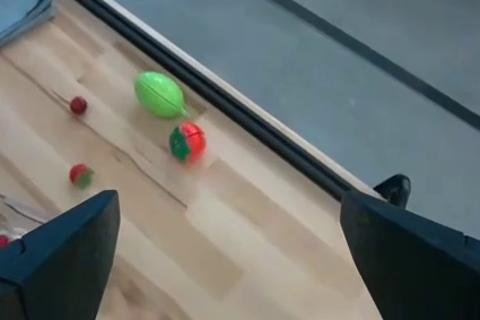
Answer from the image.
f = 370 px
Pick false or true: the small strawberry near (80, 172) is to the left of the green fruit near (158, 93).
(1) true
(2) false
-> (1)
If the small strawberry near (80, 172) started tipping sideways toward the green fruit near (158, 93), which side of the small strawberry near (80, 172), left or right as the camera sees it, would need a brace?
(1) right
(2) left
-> (1)
